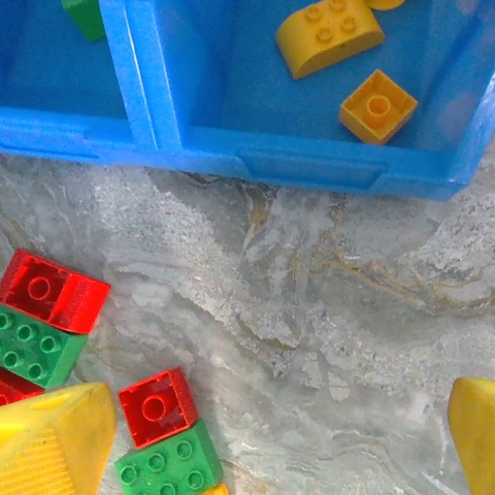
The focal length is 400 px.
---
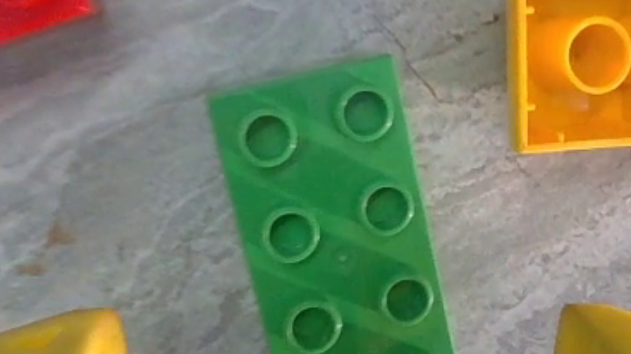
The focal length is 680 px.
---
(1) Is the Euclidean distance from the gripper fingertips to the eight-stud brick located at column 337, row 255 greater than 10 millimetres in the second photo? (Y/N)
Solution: Y
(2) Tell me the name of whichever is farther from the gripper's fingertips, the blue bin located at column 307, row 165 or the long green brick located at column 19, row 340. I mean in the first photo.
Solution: The long green brick
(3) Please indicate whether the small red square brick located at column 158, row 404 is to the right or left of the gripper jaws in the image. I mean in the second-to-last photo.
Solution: Left
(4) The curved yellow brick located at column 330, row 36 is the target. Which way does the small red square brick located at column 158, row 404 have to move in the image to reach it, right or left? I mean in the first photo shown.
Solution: Right
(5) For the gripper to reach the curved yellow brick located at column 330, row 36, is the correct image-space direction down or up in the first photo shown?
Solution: Up
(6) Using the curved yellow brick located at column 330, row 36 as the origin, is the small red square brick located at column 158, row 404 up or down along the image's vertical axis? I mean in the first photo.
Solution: Down
